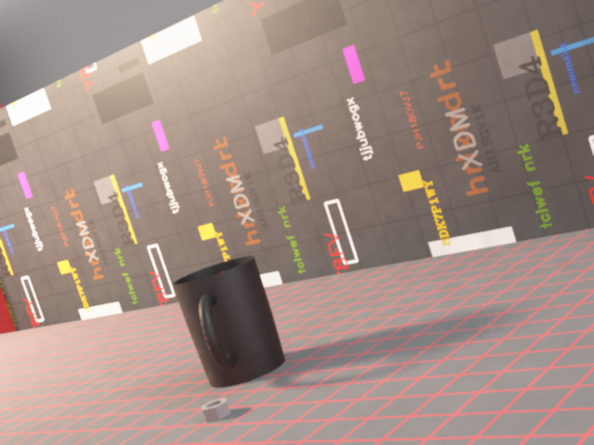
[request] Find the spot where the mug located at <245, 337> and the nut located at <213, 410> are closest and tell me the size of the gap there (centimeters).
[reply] 3.5 centimetres
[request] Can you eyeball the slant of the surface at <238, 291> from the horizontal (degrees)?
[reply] 89 deg
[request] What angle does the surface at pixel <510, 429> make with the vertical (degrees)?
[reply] 90 deg
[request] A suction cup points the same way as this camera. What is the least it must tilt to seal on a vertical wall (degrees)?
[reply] 6 deg
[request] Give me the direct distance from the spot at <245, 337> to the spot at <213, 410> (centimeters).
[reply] 9.4 centimetres
